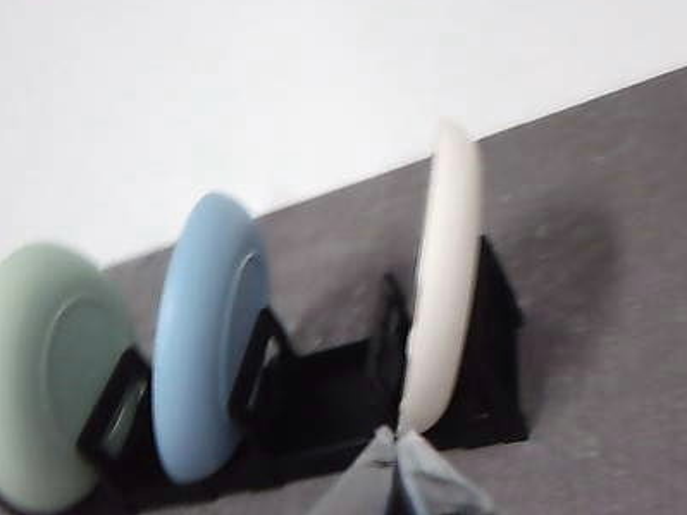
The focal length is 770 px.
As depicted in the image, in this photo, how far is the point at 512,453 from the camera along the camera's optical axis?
45.9 centimetres

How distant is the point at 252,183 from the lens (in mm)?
880

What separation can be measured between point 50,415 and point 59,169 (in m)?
0.46

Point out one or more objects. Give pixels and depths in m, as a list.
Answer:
- rack (334, 395): 0.574 m

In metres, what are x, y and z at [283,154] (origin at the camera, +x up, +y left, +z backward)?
(0.111, 0.064, -0.852)

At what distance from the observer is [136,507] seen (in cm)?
57.5

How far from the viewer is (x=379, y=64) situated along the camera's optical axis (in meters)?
0.77

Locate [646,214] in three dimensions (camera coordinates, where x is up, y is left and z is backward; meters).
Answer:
(0.033, -0.227, -0.573)

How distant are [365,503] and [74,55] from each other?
0.81m

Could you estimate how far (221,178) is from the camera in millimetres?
884

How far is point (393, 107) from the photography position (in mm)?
796

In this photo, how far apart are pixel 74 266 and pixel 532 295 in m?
0.33

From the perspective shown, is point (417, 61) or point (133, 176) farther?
point (133, 176)

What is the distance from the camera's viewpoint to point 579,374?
48.2 centimetres

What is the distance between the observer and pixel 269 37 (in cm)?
77.5

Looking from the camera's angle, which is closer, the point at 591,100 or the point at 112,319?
the point at 112,319

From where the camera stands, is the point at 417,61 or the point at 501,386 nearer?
the point at 501,386

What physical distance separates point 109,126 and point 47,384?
1.353 feet
